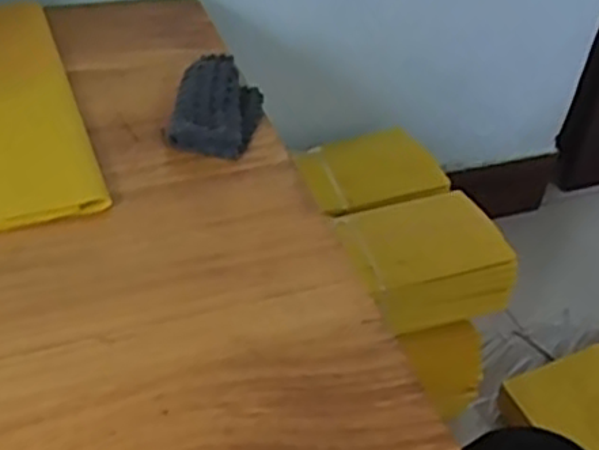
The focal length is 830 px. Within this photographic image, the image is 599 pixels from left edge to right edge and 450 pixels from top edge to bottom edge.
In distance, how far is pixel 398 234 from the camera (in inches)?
35.97

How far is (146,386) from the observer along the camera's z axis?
20.06 inches

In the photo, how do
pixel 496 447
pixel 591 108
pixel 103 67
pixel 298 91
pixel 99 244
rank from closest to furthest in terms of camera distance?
pixel 496 447 < pixel 99 244 < pixel 103 67 < pixel 591 108 < pixel 298 91

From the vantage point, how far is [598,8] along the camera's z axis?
1.127 m

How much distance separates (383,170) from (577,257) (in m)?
0.634

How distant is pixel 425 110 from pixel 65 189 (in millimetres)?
893

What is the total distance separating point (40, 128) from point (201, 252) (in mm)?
183

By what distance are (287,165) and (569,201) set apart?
0.910 metres

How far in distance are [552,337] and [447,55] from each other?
0.474 m

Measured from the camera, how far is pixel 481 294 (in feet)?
2.997

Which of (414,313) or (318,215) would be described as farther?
(414,313)

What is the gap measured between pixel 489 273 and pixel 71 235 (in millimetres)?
481

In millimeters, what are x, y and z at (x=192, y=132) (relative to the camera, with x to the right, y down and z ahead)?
(-87, -75, 672)

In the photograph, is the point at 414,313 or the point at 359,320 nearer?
the point at 359,320

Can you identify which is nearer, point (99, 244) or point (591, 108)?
point (99, 244)

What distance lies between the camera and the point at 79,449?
477 mm

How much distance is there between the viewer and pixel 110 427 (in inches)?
19.20

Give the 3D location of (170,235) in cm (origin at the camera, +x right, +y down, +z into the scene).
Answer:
(-9.4, 0.8, 60.3)

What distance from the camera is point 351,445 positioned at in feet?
1.611

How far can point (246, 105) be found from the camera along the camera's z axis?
0.719 m

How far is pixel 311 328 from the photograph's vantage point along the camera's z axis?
0.556 metres

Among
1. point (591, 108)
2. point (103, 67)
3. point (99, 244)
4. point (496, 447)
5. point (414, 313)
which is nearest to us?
point (496, 447)

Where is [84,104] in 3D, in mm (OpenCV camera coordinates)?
(-187, -105, 721)
